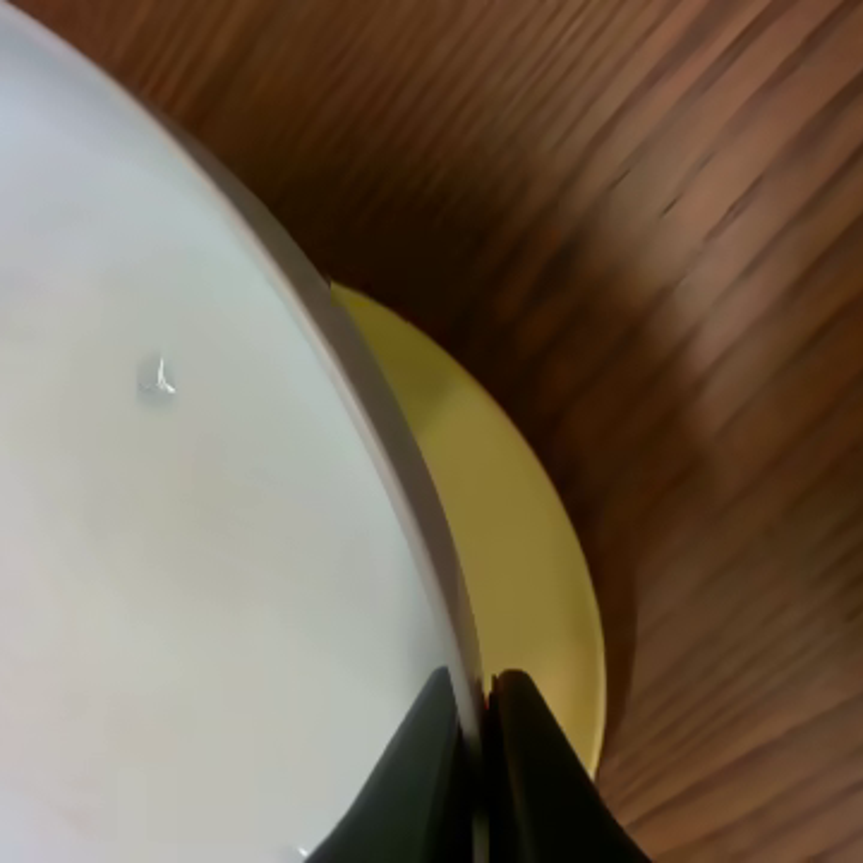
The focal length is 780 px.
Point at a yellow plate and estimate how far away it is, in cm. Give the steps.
Pixel: (514, 530)
Edge pixels: (425, 336), (593, 767)
Size in pixels = √((593 − 425)² + (767 − 336)²) = 463 px
True size ≈ 10.8 cm
Depth = focal length × true size / size in pixels = 780 × 10.8 / 463 = 18.2 cm
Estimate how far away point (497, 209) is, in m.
0.170
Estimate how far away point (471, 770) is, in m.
0.077
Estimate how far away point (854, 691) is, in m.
0.167
